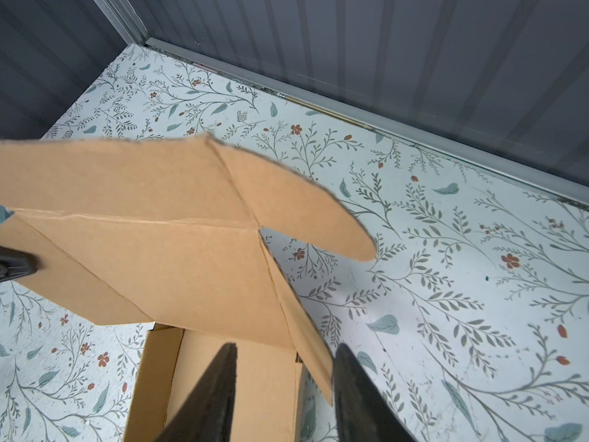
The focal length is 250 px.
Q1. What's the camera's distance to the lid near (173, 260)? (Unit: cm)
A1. I'd say 14.0 cm.

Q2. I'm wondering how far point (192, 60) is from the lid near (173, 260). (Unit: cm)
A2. Around 51.0 cm.

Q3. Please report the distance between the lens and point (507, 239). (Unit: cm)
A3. Depth: 27.1 cm.

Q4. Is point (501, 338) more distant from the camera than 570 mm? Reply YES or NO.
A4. NO.

